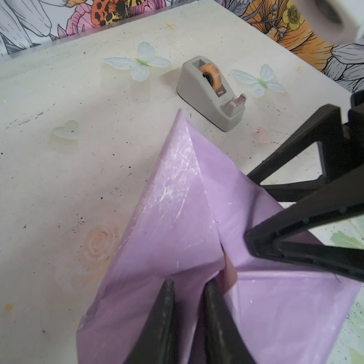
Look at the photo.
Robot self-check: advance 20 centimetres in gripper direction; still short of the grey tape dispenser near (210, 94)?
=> yes
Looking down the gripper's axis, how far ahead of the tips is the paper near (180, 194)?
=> About 3 centimetres along the axis.
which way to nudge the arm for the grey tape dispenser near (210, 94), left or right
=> I'd say right.
